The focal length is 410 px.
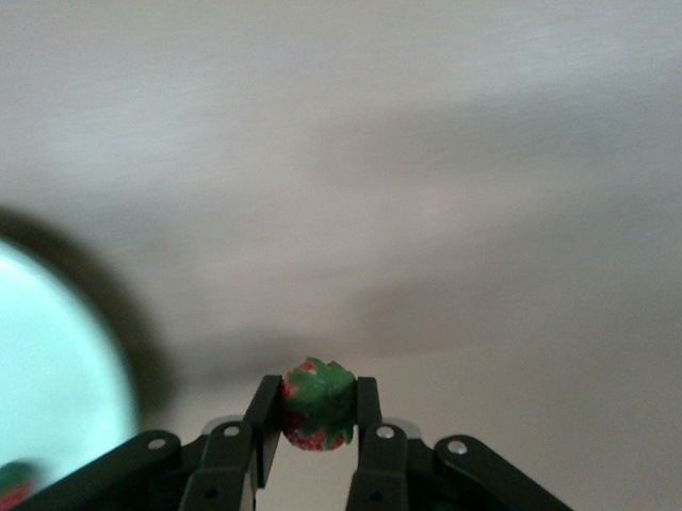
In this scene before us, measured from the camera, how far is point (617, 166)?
0.20 meters

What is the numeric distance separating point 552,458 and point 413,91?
22.2cm

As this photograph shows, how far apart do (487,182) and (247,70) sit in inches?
4.80

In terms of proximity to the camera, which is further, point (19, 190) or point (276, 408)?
point (19, 190)

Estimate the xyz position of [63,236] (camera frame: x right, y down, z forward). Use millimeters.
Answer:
(-139, -12, 203)

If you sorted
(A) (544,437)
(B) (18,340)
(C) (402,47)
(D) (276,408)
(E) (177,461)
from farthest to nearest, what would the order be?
1. (A) (544,437)
2. (B) (18,340)
3. (C) (402,47)
4. (D) (276,408)
5. (E) (177,461)

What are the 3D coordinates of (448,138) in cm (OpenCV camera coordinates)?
(4.8, -5.6, 19.1)

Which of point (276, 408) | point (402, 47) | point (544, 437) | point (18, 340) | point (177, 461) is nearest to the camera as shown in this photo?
point (177, 461)

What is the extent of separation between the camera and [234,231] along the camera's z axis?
20.3cm

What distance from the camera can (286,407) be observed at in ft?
0.48

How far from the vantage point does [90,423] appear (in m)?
0.23

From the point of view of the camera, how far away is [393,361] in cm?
22.4

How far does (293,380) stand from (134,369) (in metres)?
0.12

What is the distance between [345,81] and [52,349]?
204 mm

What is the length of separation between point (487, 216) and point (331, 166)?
80 millimetres

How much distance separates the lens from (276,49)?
0.18 m

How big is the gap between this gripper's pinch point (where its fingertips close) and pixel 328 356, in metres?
0.06

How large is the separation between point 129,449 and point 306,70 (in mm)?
159

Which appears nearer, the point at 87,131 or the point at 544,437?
the point at 87,131

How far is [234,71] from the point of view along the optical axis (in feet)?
0.60

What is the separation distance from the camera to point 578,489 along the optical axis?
249 millimetres

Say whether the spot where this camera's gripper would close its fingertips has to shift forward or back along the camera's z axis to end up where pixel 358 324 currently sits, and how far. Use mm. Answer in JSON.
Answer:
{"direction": "forward", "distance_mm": 53}

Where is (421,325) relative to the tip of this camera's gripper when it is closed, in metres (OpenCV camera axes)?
(0.051, -0.028, 0.054)

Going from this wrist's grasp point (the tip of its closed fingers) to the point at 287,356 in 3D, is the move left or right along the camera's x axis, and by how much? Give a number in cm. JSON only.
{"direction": "left", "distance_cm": 2.1}

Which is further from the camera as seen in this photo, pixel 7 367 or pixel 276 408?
pixel 7 367

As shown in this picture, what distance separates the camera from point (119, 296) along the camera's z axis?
8.35 inches

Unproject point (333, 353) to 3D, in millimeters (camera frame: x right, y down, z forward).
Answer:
(-6, 51, 223)
